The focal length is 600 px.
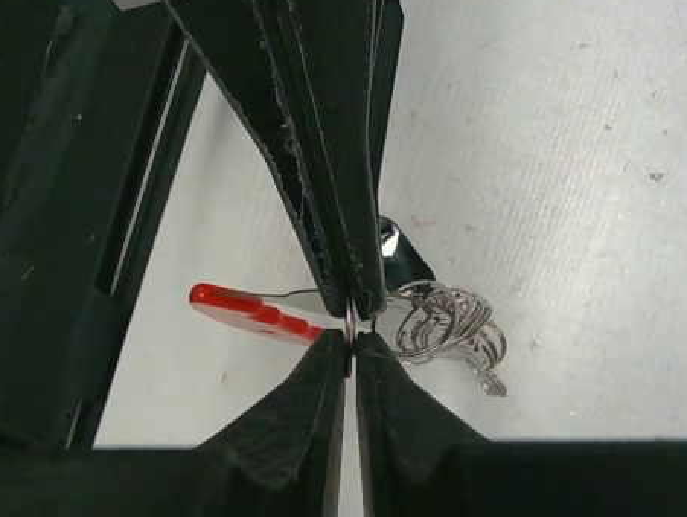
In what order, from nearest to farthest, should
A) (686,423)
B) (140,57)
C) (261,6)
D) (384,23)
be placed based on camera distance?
(261,6)
(384,23)
(686,423)
(140,57)

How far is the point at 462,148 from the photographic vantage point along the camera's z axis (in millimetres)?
283

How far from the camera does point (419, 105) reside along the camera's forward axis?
287 millimetres

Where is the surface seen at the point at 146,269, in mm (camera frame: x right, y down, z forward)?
(-101, 6, 312)

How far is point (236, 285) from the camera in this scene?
11.81 inches

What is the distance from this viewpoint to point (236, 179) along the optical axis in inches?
11.88

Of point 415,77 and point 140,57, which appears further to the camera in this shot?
point 140,57

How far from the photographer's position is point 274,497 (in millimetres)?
42

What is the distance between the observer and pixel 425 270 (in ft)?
0.92

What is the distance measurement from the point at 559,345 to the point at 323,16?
0.712 feet

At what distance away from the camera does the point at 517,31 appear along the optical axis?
28.0cm

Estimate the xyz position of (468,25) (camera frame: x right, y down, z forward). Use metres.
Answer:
(0.059, -0.111, 0.285)

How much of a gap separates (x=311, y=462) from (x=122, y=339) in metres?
0.27

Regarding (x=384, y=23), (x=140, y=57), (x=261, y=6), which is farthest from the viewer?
(x=140, y=57)

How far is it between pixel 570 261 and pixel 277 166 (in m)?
0.20

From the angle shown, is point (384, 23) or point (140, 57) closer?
point (384, 23)

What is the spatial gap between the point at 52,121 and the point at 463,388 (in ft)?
0.83

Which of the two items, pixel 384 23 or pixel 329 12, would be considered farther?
pixel 384 23

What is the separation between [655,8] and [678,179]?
0.08 metres

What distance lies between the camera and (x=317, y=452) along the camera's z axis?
82 millimetres

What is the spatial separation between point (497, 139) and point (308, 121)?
19.4 cm

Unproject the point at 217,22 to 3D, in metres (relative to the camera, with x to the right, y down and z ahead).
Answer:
(-0.020, -0.038, 0.097)

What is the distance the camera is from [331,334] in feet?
0.47
